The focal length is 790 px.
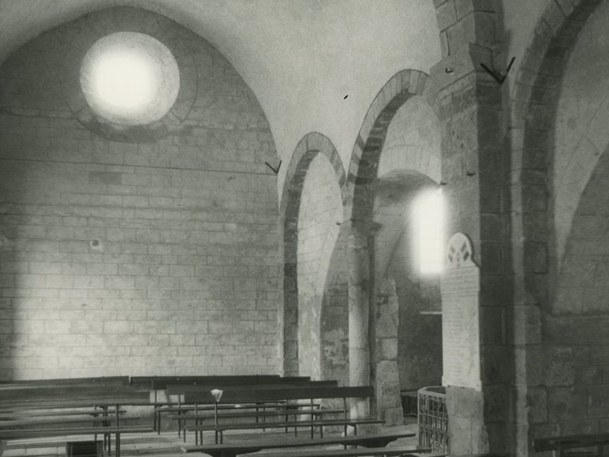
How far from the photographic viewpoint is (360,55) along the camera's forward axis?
9550 mm

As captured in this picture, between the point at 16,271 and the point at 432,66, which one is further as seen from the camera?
the point at 16,271

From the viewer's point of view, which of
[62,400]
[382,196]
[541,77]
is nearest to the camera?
[541,77]

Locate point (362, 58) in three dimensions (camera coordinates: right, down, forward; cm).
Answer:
(70, -204, 952)

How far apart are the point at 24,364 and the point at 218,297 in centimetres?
300

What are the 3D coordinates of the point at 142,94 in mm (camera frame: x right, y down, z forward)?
(-2540, -2089, 12454)

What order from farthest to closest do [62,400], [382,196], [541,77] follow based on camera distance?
1. [382,196]
2. [62,400]
3. [541,77]

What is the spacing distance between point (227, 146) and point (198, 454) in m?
5.52

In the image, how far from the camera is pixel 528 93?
253 inches

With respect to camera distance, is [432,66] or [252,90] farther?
[252,90]

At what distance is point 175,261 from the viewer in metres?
12.2

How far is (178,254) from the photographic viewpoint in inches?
481

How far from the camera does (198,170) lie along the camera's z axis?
1248 cm

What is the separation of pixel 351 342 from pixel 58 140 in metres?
5.41

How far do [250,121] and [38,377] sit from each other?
5102 mm

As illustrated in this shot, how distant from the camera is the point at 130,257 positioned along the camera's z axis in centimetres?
1195

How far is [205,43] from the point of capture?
41.8ft

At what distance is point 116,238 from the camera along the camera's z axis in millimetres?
11931

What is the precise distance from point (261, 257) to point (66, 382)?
3.65m

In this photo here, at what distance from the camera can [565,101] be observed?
638 cm

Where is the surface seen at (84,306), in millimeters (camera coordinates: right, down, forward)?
(-3224, 1150, 11607)

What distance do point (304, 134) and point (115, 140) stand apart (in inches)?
115

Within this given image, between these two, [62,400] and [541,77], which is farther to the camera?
[62,400]
